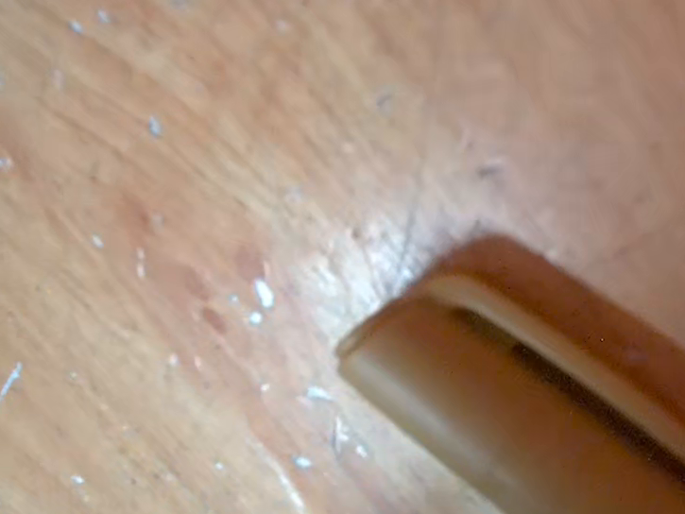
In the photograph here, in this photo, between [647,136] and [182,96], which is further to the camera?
[182,96]

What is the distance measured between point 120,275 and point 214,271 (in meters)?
0.02

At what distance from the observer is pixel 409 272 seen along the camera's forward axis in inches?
2.78

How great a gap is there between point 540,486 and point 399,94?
0.04 m

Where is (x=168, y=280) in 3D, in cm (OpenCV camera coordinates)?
(-2.4, 0.4, 9.2)

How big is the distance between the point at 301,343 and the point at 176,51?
0.04m

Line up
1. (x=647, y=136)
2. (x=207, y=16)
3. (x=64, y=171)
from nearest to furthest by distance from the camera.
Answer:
(x=647, y=136) → (x=207, y=16) → (x=64, y=171)

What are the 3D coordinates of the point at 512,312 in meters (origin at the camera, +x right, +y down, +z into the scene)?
(0.017, 0.005, 0.060)

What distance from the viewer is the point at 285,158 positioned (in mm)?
75

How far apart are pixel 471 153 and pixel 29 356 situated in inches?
3.60

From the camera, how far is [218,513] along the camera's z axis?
0.340 ft

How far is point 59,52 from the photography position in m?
0.09

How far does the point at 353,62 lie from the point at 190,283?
3.8cm

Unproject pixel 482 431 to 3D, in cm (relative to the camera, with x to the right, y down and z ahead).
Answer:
(1.4, 1.6, 6.0)

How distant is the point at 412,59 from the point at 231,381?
0.163ft

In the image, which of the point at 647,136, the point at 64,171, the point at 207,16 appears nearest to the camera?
the point at 647,136

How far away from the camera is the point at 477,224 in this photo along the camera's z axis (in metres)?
0.07

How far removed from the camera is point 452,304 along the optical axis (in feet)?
0.20

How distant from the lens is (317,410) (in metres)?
0.08

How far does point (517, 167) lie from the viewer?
0.200 feet

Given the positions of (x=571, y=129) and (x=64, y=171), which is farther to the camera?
(x=64, y=171)

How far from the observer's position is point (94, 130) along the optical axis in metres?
0.09

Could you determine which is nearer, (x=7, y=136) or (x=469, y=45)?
(x=469, y=45)
